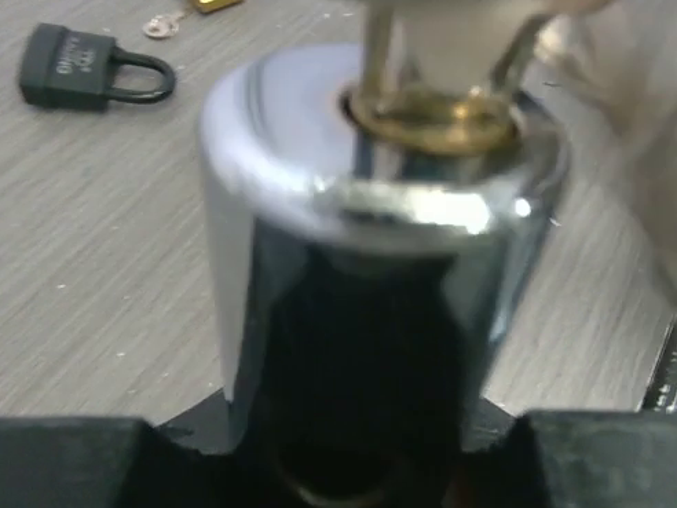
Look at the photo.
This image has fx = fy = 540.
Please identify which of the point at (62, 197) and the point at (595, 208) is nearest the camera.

The point at (62, 197).

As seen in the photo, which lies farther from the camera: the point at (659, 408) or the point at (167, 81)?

The point at (167, 81).

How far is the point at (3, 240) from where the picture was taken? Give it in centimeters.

30.6 cm.

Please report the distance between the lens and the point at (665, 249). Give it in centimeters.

36.4 cm.

